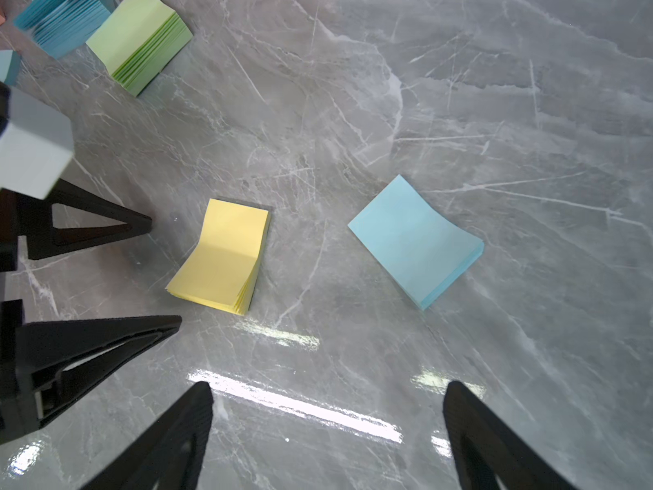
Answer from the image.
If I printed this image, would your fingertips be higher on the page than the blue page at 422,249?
no
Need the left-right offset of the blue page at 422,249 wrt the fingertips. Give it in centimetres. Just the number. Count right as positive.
+6.3
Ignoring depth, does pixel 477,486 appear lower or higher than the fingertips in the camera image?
lower
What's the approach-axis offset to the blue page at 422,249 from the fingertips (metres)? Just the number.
0.102
